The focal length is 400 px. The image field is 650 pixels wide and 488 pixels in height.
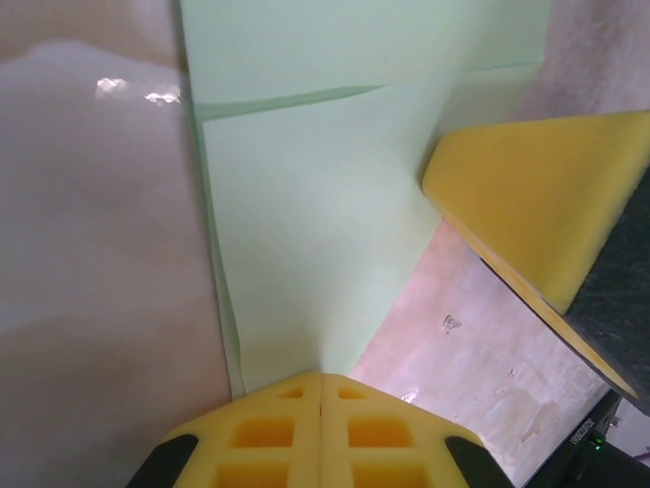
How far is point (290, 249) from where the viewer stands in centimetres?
7.6

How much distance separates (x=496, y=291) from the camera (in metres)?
0.142

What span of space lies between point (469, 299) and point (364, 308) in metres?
0.052

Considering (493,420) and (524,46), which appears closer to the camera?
(524,46)

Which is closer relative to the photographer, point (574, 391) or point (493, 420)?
point (493, 420)

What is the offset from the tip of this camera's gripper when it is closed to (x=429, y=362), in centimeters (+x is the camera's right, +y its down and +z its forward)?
(3.5, 0.3, 3.5)

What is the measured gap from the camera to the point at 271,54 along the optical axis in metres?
0.061

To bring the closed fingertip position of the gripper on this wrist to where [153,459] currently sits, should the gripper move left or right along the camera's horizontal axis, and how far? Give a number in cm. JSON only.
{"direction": "left", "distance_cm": 2.5}

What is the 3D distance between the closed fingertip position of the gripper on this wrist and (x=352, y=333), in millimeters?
16

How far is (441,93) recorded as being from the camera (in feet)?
0.288

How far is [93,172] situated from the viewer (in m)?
0.051

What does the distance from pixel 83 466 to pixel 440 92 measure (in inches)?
3.86

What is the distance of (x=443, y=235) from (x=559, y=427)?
28.6cm

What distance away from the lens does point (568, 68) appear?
0.394 ft

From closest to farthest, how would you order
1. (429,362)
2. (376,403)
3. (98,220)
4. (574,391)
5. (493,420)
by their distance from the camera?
(98,220)
(376,403)
(429,362)
(493,420)
(574,391)

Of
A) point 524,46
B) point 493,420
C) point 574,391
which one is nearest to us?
point 524,46

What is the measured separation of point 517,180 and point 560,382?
243 mm

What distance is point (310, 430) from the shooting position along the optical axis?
66 millimetres

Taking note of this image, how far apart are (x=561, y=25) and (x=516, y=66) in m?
0.022

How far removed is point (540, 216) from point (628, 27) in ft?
0.402

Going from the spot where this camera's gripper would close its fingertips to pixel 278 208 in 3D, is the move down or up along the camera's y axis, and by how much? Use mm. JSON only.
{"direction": "up", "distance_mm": 41}

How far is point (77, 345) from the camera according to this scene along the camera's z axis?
0.057m

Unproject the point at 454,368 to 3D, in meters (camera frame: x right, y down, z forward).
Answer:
(0.049, 0.043, 0.143)

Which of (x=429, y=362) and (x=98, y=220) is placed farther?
(x=429, y=362)

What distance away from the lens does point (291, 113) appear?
0.066 meters

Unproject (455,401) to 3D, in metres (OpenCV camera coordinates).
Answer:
(0.053, 0.059, 0.154)

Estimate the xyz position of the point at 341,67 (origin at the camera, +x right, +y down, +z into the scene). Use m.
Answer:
(0.004, -0.031, 0.069)
